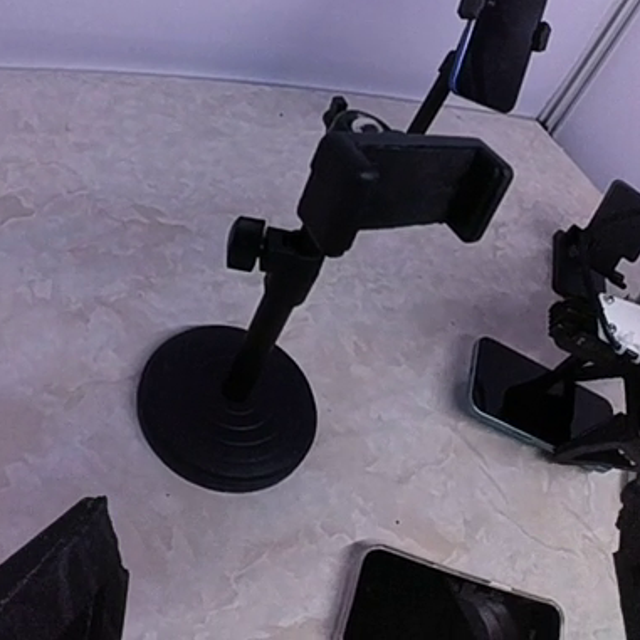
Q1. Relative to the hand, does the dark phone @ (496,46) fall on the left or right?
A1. It's right for the dark phone @ (496,46).

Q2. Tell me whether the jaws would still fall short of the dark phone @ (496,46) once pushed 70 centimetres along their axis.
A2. Nope.

